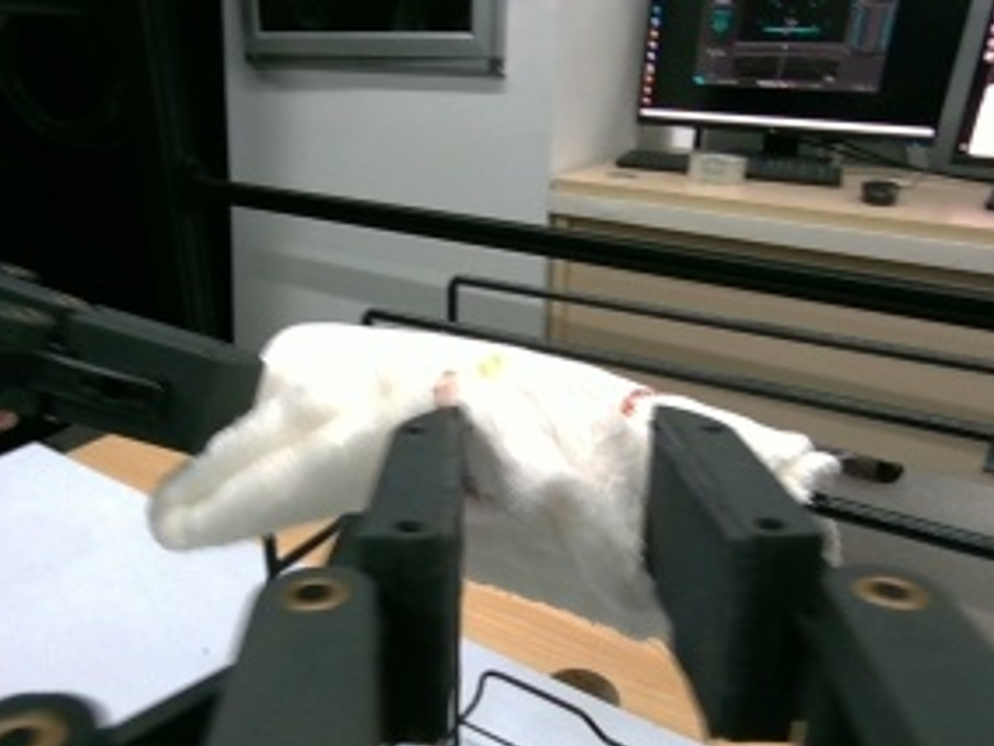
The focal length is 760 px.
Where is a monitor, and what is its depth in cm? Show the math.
Position in the image: (785, 68)
Endpoints: (645, 70), (950, 70)
Size in the image = 950 - 645 = 305 px
Actual size ≈ 59.8 cm
Distance = focal length × actual size / size in the image = 760 × 59.8 / 305 = 149.0 cm
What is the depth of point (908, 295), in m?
0.919
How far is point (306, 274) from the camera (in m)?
1.834
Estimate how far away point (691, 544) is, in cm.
8.5
